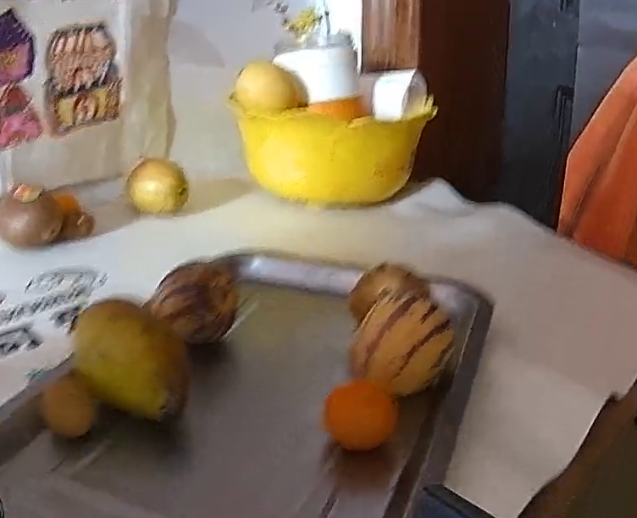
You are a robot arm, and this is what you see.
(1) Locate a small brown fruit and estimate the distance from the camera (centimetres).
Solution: x=69, y=407, 27.2 centimetres
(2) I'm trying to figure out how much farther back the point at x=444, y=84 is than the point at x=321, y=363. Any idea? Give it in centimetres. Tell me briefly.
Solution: The point at x=444, y=84 sits 37.4 centimetres further back.
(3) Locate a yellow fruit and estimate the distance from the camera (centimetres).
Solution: x=158, y=186, 55.8 centimetres
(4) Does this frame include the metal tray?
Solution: Yes
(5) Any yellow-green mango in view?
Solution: Yes
